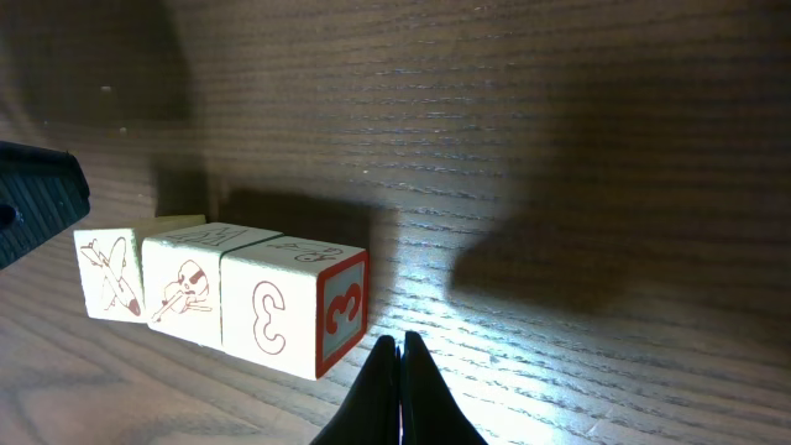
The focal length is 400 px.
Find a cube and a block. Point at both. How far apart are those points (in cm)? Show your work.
Cube: at (182, 252), depth ≈ 10.7 cm
Block: at (294, 278), depth ≈ 9.6 cm
Offset in the image plane ≈ 3.4 cm
Depth offset = 10.7 - 9.6 = 1.1 cm
Total distance = √(offset in the image plane² + depth offset²) = √(3.4² + 1.1²) = 3.6 cm
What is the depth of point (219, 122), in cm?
13.6
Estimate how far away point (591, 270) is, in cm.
9.9
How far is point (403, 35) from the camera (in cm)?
10.8
